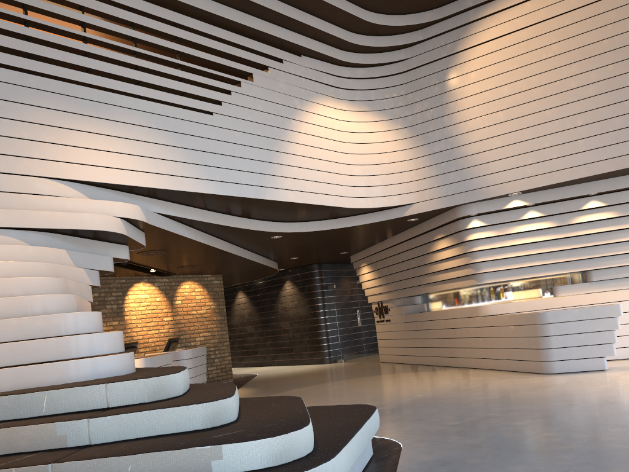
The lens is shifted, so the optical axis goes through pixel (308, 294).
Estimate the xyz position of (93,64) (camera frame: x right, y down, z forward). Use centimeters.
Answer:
(-233, -250, 588)

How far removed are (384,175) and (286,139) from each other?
194cm

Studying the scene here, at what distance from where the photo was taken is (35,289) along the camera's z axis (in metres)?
4.56

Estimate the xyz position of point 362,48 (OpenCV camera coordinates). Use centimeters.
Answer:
(88, -395, 870)

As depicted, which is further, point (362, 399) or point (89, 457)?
point (362, 399)

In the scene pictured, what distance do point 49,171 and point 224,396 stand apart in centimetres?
336

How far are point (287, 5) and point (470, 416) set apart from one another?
597 centimetres

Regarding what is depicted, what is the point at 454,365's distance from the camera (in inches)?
398

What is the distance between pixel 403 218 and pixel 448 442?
207 inches

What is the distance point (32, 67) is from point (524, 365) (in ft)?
24.6

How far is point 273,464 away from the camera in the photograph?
2.97 metres

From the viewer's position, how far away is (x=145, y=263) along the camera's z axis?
31.8 ft

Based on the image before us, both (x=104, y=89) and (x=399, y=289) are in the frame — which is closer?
(x=104, y=89)

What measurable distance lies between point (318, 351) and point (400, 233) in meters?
4.92

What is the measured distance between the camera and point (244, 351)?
55.0 ft

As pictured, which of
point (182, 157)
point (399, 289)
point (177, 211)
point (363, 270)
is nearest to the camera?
point (182, 157)

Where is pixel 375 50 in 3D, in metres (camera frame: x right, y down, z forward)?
(1.09, -3.97, 8.79)

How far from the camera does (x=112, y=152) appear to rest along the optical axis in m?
5.90

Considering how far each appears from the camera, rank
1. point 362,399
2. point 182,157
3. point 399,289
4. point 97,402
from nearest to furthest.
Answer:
point 97,402 < point 182,157 < point 362,399 < point 399,289

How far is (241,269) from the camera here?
12.3 meters

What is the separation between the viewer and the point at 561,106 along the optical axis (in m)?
7.66

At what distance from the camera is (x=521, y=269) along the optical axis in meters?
8.81

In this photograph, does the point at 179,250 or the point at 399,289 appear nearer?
the point at 179,250
